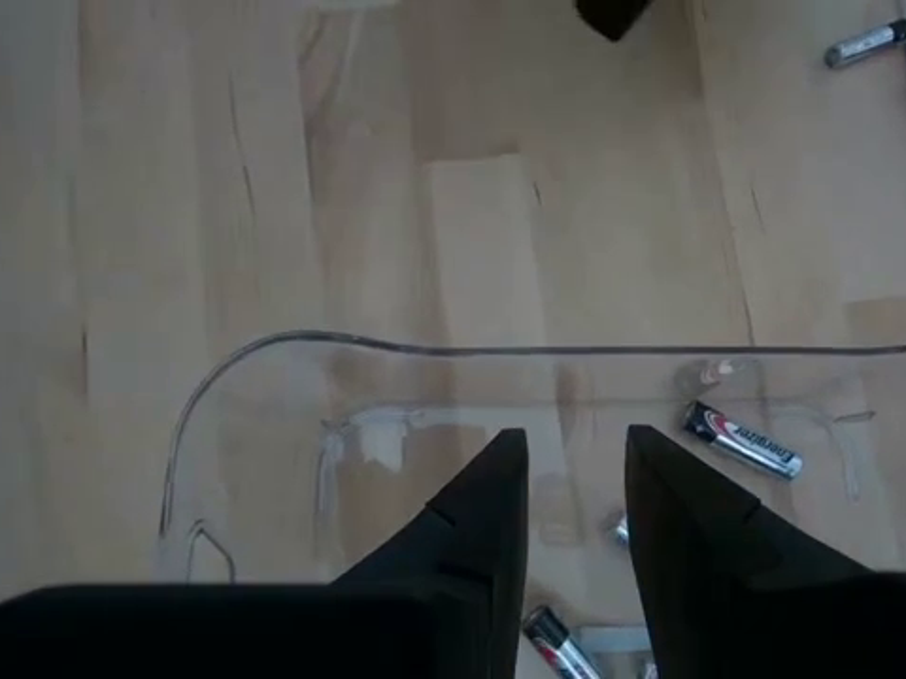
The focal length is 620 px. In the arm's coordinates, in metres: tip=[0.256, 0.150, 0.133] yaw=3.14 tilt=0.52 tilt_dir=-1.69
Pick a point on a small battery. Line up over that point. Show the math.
Small battery: at (880, 38)
Spot straight below the gripper: (511, 443)
Offset right in the image ≈ 0.181 m
Offset up in the image ≈ 0.194 m
Image right, in the arm's axes = (cos(yaw), sin(yaw)) = (cos(3.14), sin(3.14)) = (-1.000, 0.002)
Image up, in the arm's axes = (-sin(yaw), cos(yaw)) = (-0.002, -1.000)
Move = offset right × image right + offset up × image up = 0.181 × (-1.000, 0.002) + 0.194 × (-0.002, -1.000) = (-0.181, -0.194) m
Target = tip + move = (0.256, 0.150) + (-0.181, -0.194) = (0.075, -0.044) m
Length of the move = √((-0.181)² + (-0.194)²) = 0.265 m
Lined up to begin with (within 0.02 m)? 0.265 ≥ 0.02, so no
